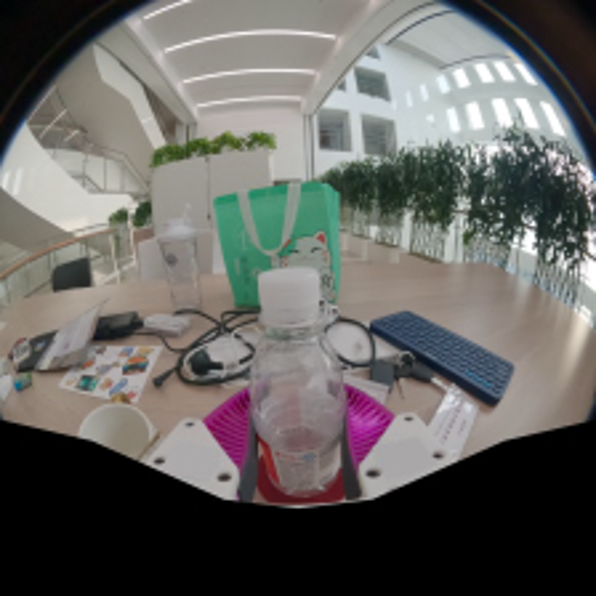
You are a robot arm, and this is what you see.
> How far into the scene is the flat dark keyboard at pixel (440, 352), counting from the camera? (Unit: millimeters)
282mm.
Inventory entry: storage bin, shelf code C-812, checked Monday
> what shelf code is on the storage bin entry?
The shelf code is C-812.
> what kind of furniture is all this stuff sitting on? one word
Table
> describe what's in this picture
A gripper with magenta fingers holds a clear plastic bottle over a wooden table with a green bag, a keyboard, cables and a cup, in a bright white atrium with plants.
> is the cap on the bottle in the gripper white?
Yes, it's white.
